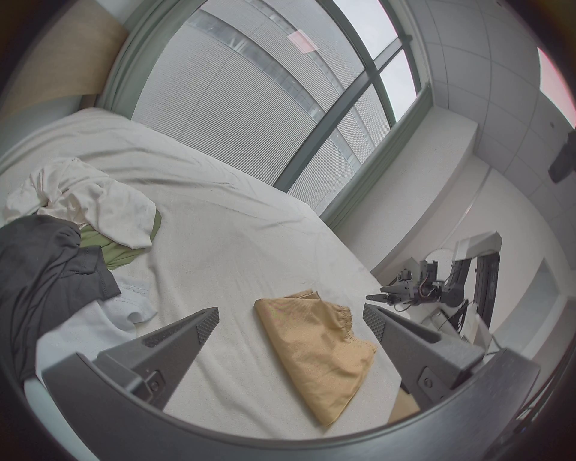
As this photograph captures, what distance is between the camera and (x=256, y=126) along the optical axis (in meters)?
1.072

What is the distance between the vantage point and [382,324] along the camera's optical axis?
64 millimetres

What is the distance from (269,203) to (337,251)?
518 mm

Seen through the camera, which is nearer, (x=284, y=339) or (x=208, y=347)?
(x=208, y=347)

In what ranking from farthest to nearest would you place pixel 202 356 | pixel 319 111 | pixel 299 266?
pixel 319 111
pixel 299 266
pixel 202 356

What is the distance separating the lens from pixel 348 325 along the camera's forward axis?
0.341 m

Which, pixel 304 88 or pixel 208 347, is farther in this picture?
pixel 304 88

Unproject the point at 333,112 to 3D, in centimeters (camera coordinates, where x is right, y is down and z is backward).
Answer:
(43.6, -111.3, -120.7)

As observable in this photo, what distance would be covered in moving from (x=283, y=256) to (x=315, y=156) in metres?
1.256

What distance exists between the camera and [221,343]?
19.2 centimetres

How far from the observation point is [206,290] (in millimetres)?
248

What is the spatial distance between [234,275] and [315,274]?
0.311 m

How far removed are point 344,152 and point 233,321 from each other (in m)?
1.818

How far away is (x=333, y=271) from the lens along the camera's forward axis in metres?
0.660

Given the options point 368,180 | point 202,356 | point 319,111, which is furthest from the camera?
point 368,180

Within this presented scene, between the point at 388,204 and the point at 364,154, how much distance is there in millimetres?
706

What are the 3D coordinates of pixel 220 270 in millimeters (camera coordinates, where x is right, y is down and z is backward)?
(-140, 82, -303)

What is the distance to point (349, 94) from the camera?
112.0 centimetres

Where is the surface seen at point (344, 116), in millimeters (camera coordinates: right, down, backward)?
(538, -1072, -1198)

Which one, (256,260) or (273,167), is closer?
(256,260)

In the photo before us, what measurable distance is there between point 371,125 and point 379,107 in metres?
0.252

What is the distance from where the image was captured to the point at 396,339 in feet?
0.174

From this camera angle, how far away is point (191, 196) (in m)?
0.424
